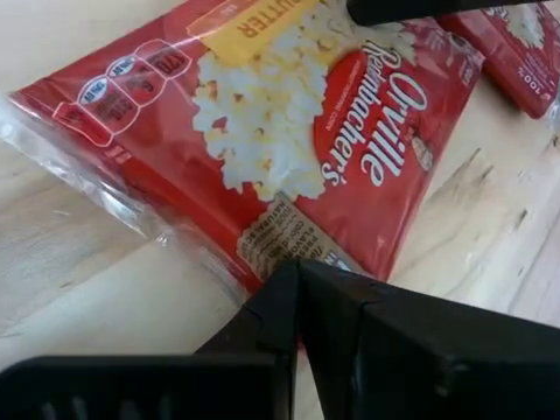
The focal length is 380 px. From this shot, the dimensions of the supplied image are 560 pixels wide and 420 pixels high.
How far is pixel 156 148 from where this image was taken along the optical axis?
0.097m

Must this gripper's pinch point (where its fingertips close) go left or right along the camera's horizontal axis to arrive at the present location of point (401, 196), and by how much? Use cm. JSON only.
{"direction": "right", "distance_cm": 3.6}

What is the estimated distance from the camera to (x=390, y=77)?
138 millimetres

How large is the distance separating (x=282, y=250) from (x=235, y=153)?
30 mm

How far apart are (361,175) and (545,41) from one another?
144 millimetres

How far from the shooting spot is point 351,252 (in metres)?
0.112

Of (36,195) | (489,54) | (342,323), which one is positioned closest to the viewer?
(342,323)

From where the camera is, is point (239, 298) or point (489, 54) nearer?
point (239, 298)

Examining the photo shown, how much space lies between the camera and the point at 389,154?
5.08 inches

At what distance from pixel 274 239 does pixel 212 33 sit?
66 mm

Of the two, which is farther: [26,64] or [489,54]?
[489,54]

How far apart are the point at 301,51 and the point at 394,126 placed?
4.1 centimetres

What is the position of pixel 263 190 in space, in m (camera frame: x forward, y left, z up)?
(0.106, 0.005, 0.005)

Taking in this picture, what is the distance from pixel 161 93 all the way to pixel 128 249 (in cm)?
4.3

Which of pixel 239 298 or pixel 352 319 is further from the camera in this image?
pixel 239 298

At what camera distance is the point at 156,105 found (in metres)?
0.100

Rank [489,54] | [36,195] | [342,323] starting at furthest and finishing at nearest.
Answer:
[489,54] → [36,195] → [342,323]

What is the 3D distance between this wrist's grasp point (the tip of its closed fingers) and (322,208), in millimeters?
22

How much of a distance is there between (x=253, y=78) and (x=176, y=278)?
0.064 meters

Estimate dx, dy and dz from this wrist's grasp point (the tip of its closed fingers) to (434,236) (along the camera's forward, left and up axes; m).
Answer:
(0.034, -0.054, 0.010)

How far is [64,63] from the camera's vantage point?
0.340 feet

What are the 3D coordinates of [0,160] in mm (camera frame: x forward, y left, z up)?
(90, 70, 12)

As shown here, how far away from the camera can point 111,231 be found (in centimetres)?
9.8

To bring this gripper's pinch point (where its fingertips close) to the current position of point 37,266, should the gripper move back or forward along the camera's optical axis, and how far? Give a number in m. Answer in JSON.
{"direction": "back", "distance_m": 0.021}

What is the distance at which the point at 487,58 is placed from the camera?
169 millimetres

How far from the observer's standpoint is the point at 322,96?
4.87 inches

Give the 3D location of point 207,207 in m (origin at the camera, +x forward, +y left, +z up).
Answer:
(0.097, 0.019, 0.001)
